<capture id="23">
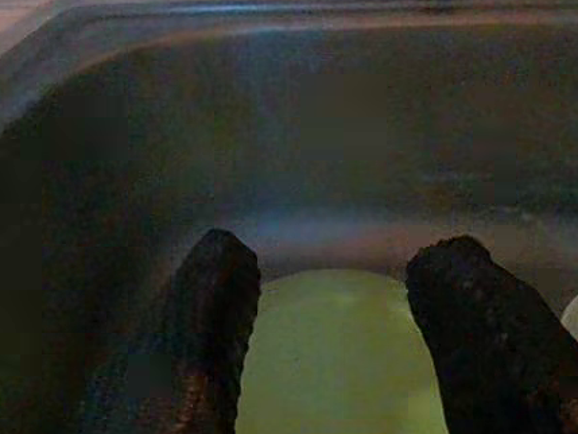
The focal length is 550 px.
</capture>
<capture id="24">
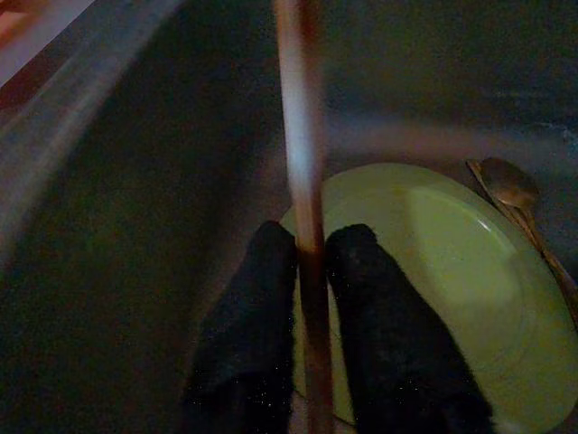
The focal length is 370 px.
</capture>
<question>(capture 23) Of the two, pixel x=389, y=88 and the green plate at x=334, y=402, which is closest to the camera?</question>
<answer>the green plate at x=334, y=402</answer>
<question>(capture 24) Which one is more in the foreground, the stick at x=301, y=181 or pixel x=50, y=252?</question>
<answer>the stick at x=301, y=181</answer>
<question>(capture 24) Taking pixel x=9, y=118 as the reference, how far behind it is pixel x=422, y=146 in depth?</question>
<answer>19.9 cm</answer>
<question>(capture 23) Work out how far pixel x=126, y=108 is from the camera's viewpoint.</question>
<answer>31.7 cm</answer>
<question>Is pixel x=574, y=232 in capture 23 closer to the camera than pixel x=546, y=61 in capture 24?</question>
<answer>no</answer>
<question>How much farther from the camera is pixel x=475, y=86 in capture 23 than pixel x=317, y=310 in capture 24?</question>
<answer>25.7 cm</answer>
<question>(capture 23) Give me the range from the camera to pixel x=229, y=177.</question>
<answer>37.6 cm</answer>
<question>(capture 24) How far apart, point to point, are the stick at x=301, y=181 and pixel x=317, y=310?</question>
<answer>3.6 cm</answer>
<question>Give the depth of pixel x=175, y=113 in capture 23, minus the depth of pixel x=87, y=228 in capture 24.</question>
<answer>20.5 cm</answer>
